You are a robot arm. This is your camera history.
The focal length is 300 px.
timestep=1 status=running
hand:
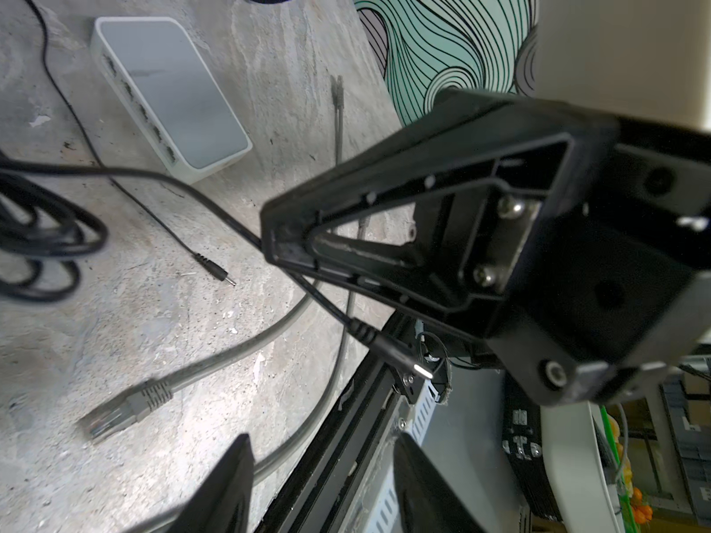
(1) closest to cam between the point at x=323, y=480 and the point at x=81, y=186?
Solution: point at x=81, y=186
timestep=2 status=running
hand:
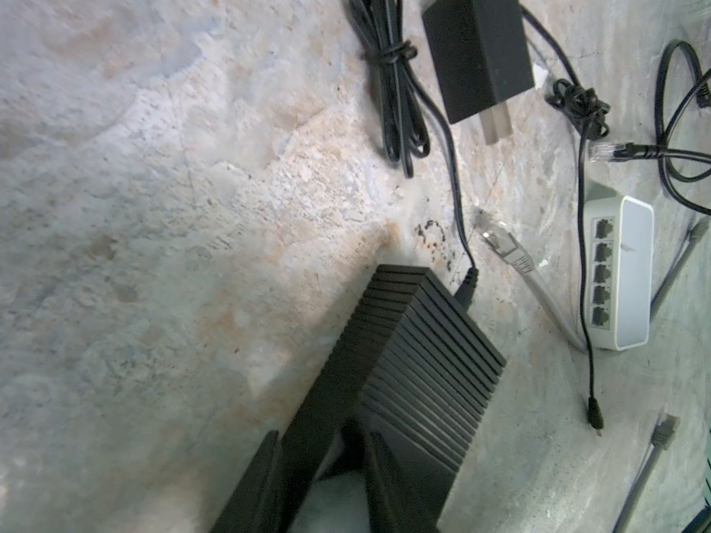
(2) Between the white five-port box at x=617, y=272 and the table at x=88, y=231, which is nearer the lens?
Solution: table
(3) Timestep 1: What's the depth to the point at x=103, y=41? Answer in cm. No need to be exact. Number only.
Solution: 18
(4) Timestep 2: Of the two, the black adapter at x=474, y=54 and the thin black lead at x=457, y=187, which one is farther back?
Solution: thin black lead
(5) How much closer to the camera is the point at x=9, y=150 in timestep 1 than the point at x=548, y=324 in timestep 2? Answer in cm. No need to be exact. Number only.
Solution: 8
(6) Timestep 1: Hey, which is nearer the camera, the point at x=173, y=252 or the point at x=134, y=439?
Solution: point at x=134, y=439
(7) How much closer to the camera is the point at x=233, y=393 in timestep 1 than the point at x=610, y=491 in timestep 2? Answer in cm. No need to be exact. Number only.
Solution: 8
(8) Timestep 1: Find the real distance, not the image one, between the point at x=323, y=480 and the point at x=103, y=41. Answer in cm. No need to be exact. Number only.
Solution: 35
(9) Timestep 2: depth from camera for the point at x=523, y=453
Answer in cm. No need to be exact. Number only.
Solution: 21
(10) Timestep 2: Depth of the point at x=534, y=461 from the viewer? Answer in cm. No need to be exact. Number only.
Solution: 22
